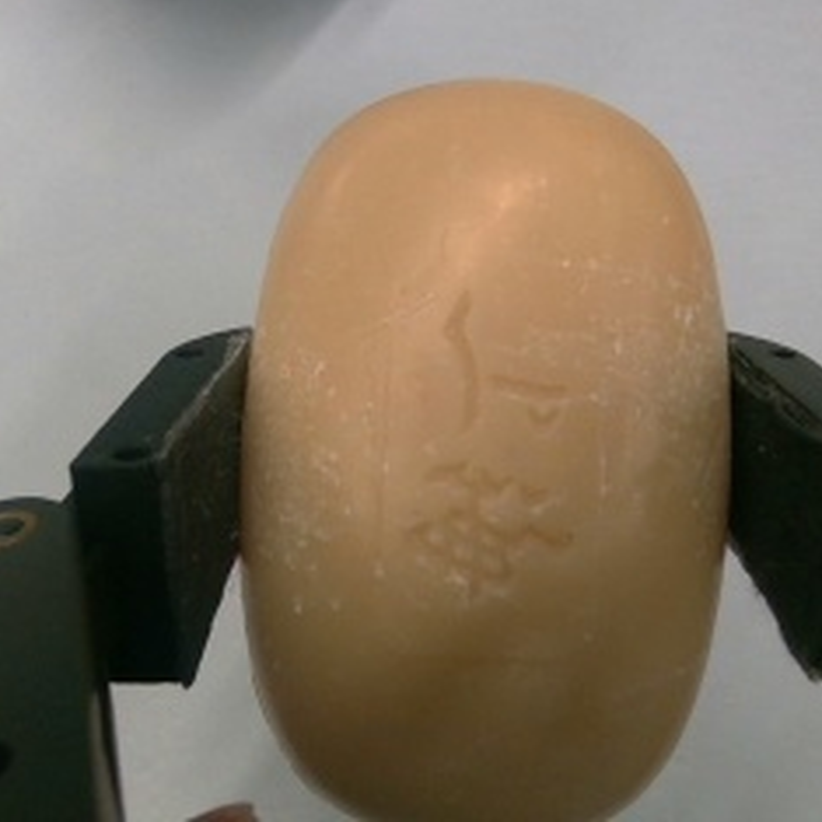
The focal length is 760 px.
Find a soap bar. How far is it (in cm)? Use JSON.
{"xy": [484, 480], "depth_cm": 8.0}
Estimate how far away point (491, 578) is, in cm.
8.0
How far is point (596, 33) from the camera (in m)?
0.191
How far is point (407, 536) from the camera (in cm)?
8.1
